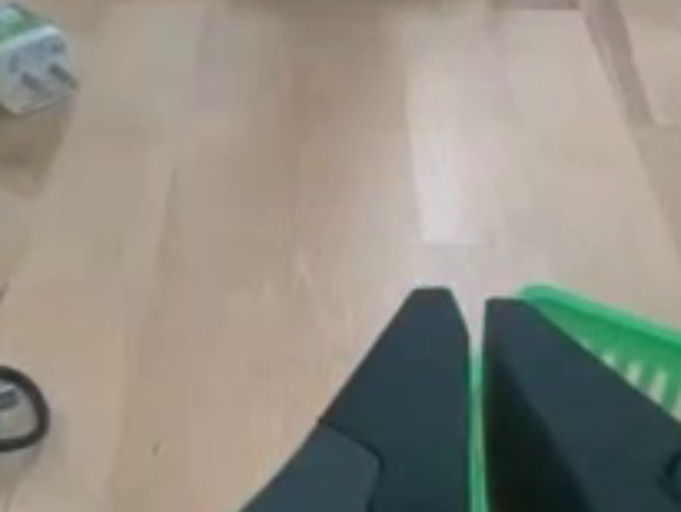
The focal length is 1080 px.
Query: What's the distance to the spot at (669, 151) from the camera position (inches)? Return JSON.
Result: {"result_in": 17.5}
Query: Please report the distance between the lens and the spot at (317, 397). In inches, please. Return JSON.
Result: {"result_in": 13.2}
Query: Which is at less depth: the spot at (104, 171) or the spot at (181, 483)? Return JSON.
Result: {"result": "spot at (181, 483)"}
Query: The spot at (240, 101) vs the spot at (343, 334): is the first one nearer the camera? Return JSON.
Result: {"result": false}
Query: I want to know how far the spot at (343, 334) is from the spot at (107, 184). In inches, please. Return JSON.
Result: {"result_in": 4.8}
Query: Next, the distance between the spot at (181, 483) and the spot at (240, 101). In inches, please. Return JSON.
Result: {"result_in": 8.1}
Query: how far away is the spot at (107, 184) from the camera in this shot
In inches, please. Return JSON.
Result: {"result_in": 16.5}
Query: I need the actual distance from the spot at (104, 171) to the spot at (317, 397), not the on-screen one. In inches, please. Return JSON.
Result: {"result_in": 5.7}
